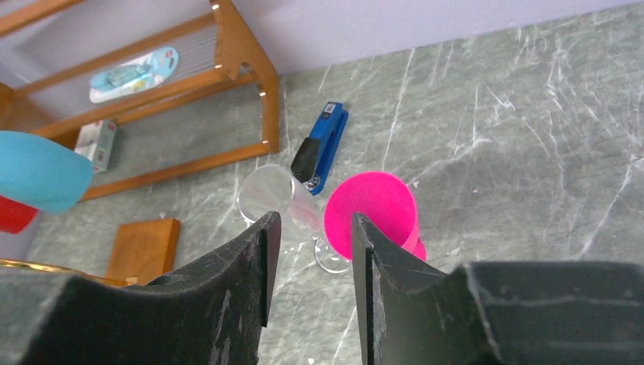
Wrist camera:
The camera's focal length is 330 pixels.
Which side of the pink cup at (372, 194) is its near side to the gripper, right or left, as the camera sees it? Format: JSON -> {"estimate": "left"}
Which side of the pink cup is its near side to the gripper, left or right, as the camera sees it? Format: JSON -> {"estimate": "left"}
